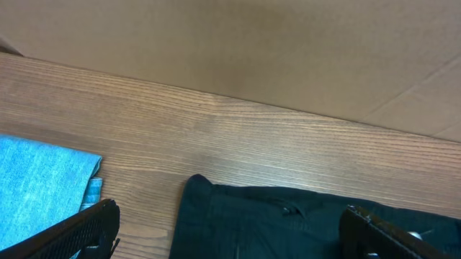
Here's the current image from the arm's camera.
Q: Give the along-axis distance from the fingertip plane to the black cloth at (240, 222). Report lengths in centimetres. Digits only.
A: 19.4
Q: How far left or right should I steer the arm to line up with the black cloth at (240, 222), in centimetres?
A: right: 1.5
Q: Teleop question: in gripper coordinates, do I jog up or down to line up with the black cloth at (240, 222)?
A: down
